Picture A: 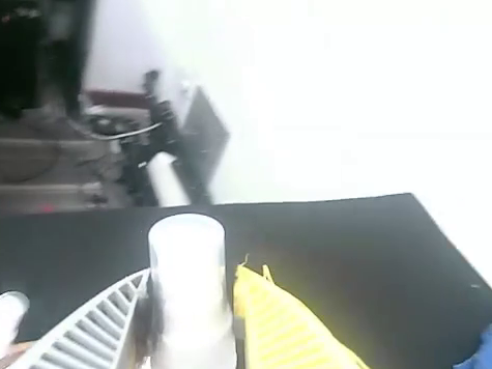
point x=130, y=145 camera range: 67 inches
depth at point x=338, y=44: 38 inches
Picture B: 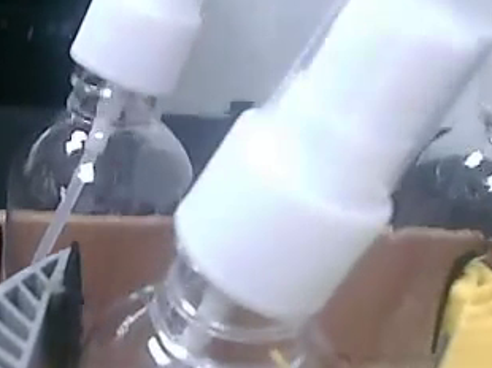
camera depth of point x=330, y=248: 4 inches
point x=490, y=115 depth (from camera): 7 inches
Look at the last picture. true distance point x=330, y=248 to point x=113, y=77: 2 inches
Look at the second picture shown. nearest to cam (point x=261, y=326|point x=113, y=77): Point x=261, y=326
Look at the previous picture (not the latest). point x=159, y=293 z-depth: 5 inches
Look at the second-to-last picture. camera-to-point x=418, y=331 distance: 24 inches
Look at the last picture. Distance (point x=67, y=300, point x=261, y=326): 1 inch
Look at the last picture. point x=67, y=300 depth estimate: 4 inches
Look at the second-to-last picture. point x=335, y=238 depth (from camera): 27 inches
